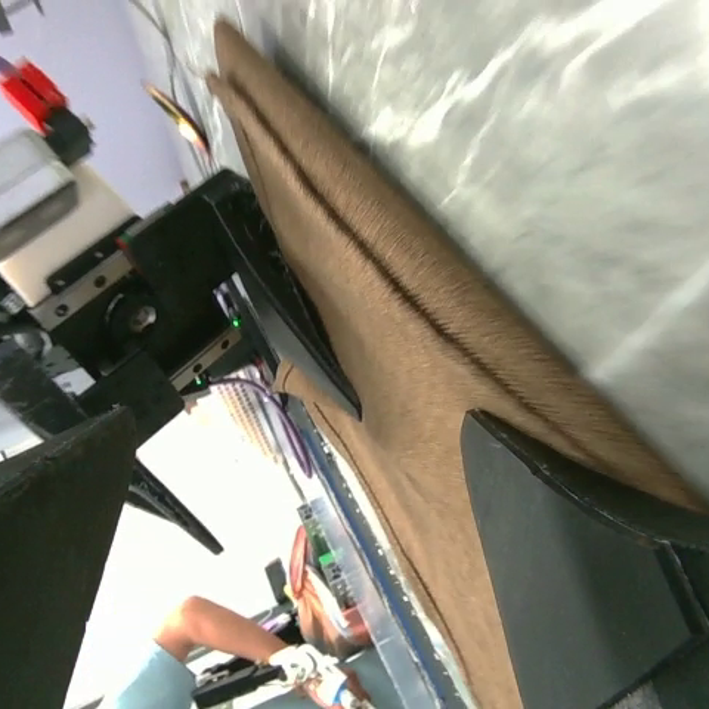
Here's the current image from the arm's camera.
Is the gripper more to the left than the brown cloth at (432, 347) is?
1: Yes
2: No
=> 1
